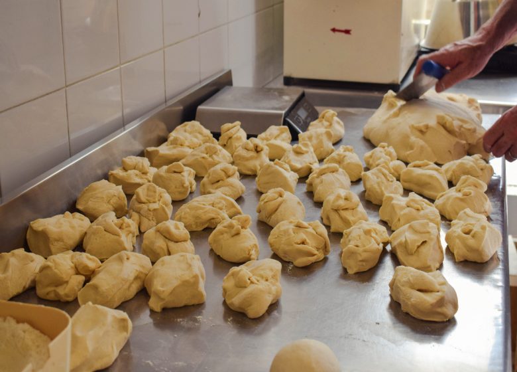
[INFO] depth offset pixel (423, 120) relative to pixel (246, 248): 0.46 m
[INFO] viewer distance to the white wall tile at (94, 109): 1.77 m
[INFO] point-to-point distance the white wall tile at (94, 109)–pixel (246, 248): 0.43 m
[INFO] direct distance pixel (423, 120)–pixel (229, 14): 0.62 m
[INFO] farther from lens, pixel (229, 14) or pixel (502, 147): pixel (229, 14)
